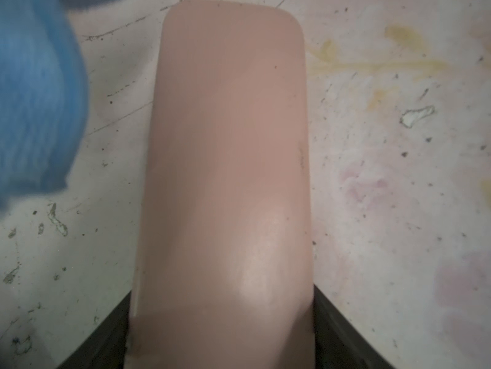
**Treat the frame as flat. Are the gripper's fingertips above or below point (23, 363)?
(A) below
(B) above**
(B)

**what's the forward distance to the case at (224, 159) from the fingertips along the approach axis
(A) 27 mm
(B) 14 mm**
(B)

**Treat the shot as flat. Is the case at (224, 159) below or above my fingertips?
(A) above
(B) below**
(A)

